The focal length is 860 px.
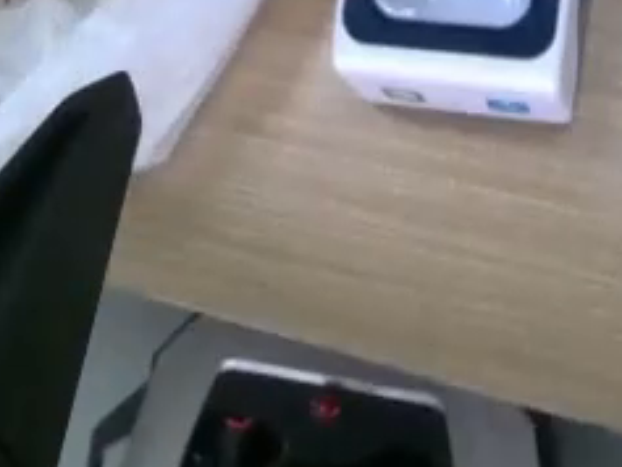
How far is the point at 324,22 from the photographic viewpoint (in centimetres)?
40.3

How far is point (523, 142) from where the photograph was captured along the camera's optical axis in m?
0.36

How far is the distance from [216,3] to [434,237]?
13.9 centimetres

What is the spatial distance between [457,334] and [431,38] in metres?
0.13

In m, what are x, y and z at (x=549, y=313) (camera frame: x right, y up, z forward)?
(0.101, -0.033, 0.360)

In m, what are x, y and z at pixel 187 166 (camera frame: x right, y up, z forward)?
(-0.059, 0.034, 0.426)

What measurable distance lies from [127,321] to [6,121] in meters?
0.95

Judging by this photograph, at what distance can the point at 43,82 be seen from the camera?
34.8cm

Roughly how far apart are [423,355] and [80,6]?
25.1 cm

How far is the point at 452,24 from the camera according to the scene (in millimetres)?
320

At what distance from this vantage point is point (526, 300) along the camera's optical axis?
0.36 m

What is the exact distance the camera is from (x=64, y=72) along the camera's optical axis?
0.35m

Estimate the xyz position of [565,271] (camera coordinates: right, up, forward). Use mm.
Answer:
(108, -16, 358)

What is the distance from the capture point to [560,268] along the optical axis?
0.36m

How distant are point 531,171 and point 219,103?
0.15 m

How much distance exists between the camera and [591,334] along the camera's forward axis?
35.3cm

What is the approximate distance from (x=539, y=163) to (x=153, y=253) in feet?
0.63

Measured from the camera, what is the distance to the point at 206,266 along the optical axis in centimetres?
42.1
